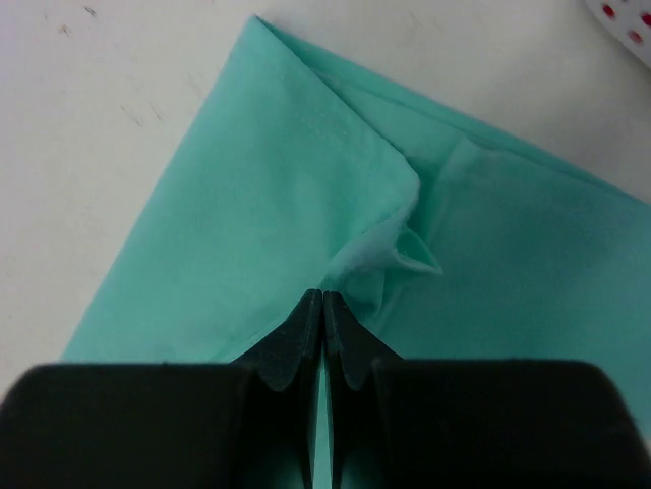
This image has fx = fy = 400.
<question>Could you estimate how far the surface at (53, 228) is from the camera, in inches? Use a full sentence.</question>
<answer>The surface at (53, 228) is at a depth of 7.7 in.</answer>
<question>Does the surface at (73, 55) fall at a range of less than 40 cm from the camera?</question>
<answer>yes</answer>
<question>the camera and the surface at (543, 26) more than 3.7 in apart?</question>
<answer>yes</answer>
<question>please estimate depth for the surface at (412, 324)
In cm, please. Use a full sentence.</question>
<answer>In camera coordinates, the surface at (412, 324) has a depth of 15.8 cm.</answer>
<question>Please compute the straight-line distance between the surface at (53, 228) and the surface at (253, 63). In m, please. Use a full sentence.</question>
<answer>The distance from the surface at (53, 228) to the surface at (253, 63) is 0.128 m.</answer>
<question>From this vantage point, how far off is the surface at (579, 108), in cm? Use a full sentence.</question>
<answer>The camera sees the surface at (579, 108) at a depth of 14.1 cm.</answer>
